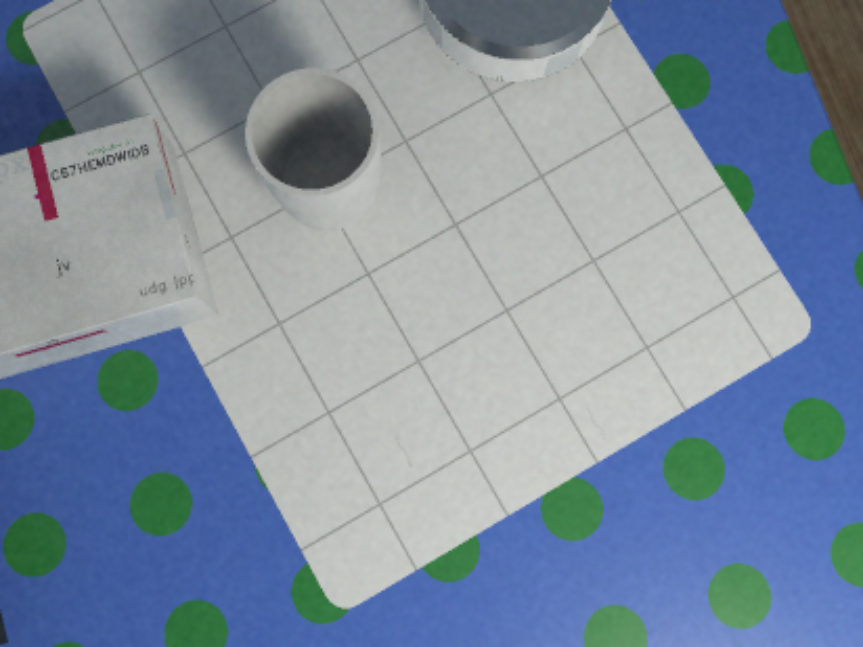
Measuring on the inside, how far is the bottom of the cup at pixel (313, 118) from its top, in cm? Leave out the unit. 7
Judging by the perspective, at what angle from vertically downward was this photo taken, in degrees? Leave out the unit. 8
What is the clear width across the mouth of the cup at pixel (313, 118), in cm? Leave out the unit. 5
